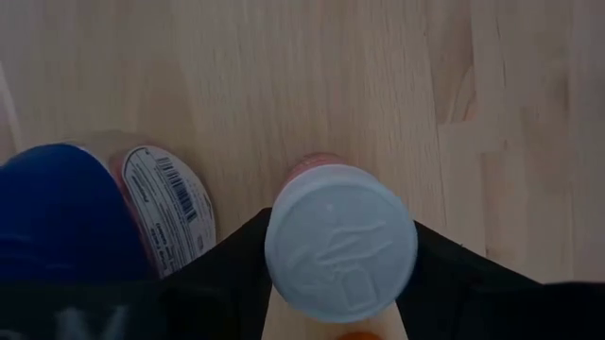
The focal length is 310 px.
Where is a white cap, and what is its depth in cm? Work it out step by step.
Position in the image: (341, 242)
Opposite edges: (272, 211), (408, 279)
Size in pixels = √((408 − 272)² + (279 − 211)²) = 152 px
Real size ≈ 3.8 cm
Distance = focal length × real size / size in pixels = 310 × 3.8 / 152 = 7.8 cm
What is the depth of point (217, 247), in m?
0.07
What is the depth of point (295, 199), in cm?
7.5
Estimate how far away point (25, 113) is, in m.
0.14
